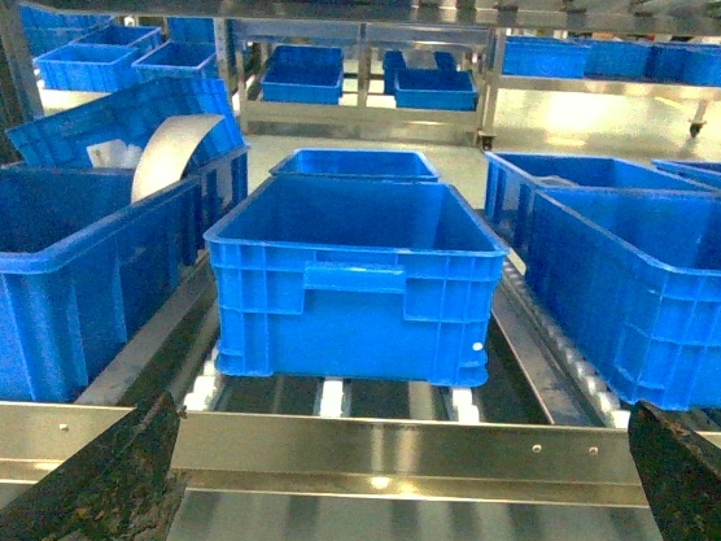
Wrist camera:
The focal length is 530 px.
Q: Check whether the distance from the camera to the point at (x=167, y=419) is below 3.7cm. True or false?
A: False.
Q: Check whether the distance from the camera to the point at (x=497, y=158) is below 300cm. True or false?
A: True.
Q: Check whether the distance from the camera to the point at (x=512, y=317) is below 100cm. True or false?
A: True.
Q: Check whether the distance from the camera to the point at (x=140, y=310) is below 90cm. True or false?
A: True.
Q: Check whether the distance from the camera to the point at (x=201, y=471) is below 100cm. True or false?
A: True.
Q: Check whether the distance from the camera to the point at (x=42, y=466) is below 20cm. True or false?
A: False.
